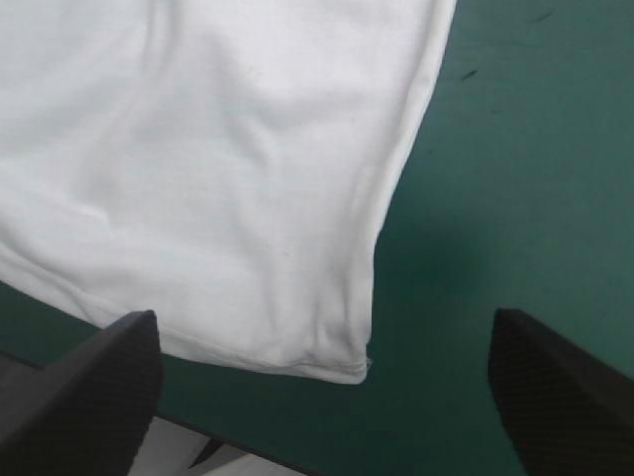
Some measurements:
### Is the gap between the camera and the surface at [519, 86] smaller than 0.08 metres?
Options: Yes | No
No

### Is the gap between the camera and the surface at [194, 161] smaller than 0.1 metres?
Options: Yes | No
No

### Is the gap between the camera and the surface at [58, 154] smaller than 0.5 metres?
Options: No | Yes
Yes

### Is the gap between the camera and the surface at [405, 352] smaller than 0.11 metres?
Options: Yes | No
No

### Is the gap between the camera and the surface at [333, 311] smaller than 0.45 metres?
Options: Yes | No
Yes

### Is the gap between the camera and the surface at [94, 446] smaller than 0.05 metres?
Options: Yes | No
No

